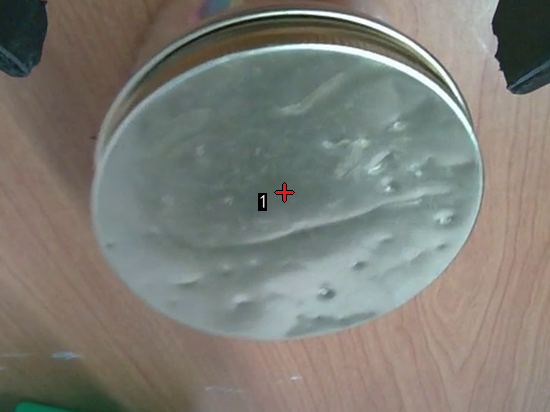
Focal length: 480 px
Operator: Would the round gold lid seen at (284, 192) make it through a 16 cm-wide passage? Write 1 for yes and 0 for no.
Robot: 1
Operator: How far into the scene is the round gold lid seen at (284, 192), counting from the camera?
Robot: approx. 9.5 cm
